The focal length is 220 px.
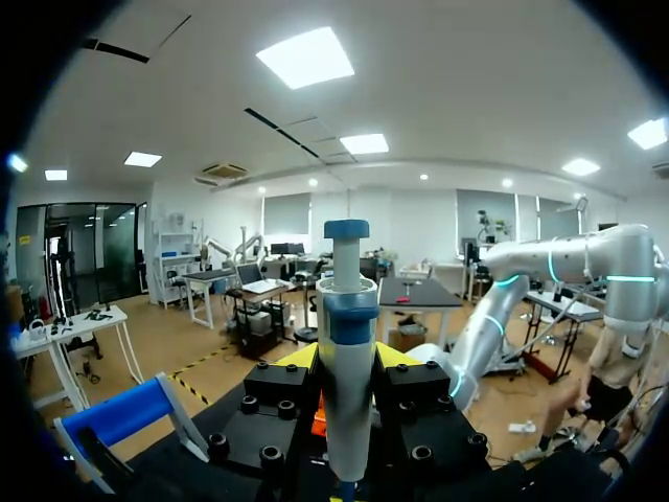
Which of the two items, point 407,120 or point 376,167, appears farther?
point 376,167

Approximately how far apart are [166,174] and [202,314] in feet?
9.250

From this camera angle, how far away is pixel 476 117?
171.8 centimetres

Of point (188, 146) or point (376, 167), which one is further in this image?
point (376, 167)

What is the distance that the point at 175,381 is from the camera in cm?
139.1

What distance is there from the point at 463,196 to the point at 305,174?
358.7cm

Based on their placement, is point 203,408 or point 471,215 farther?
point 471,215

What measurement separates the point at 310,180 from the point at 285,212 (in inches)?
66.63

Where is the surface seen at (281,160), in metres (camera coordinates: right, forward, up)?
(-1.093, 3.429, 1.739)

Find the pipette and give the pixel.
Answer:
(345,357)

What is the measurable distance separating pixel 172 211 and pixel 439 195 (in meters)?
6.054

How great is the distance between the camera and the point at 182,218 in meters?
3.756

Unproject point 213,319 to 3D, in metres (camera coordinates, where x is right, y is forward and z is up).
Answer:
(-2.121, 3.048, -0.932)

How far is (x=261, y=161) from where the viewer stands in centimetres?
339.2

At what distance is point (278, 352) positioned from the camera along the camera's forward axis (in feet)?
7.470

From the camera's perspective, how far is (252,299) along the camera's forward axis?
1.877 m

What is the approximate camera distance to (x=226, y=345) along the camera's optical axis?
2294mm

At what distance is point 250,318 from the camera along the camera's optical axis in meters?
2.517
